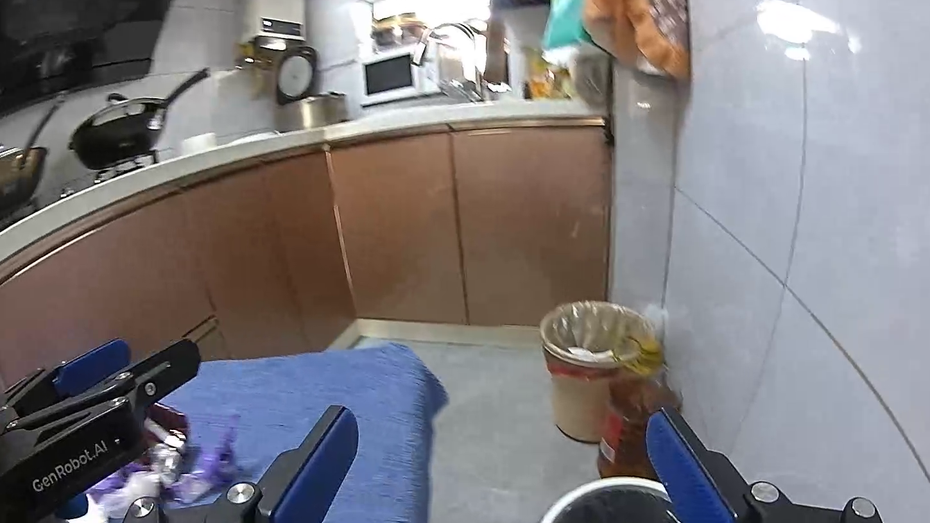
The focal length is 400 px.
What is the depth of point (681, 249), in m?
0.797
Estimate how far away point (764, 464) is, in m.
0.337
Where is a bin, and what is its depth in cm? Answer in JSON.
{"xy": [589, 339], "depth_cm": 101.9}
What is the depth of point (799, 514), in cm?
5.7
